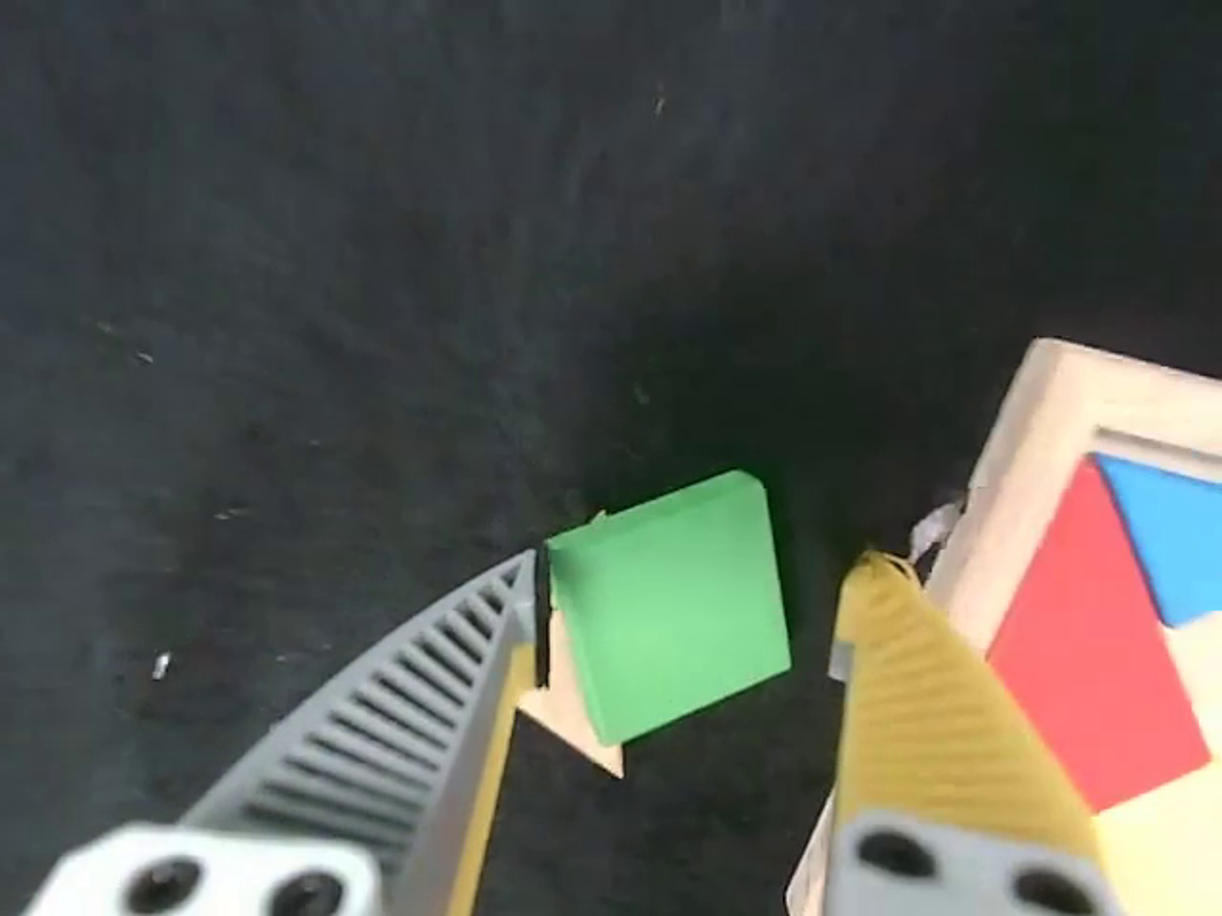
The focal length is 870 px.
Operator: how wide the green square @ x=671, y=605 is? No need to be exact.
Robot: Around 34mm
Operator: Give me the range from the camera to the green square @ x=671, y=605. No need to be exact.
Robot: Around 130mm
